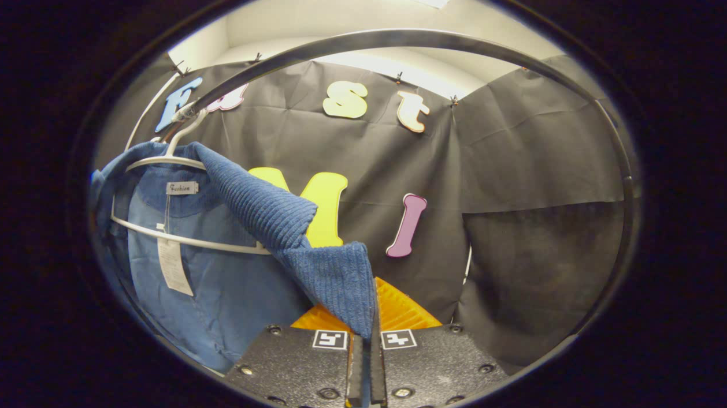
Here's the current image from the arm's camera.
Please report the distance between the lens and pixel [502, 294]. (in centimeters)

roughly 51.7 cm

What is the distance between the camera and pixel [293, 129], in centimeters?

roughly 56.0 cm

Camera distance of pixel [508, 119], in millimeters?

roughly 539 mm

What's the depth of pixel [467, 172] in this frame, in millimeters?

roughly 788 mm

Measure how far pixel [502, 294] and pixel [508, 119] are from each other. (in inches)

roughly 33.2 in

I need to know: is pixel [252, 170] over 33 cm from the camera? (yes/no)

yes

